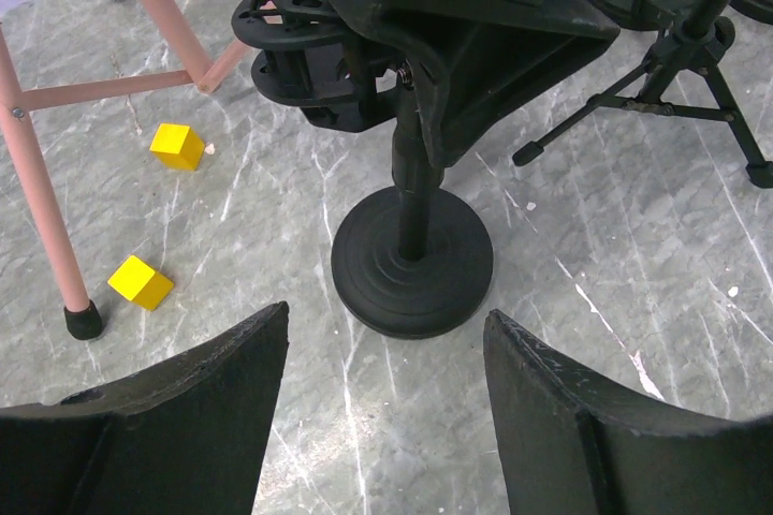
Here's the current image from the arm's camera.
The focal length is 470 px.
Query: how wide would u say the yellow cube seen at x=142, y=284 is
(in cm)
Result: Probably around 3.4 centimeters.
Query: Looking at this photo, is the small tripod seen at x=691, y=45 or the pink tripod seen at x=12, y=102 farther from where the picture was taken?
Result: The small tripod is the more distant one.
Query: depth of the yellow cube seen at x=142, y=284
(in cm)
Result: Its depth is about 30.8 centimeters.
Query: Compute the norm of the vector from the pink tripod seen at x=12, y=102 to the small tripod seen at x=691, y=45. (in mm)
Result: I'd say 368 millimeters.
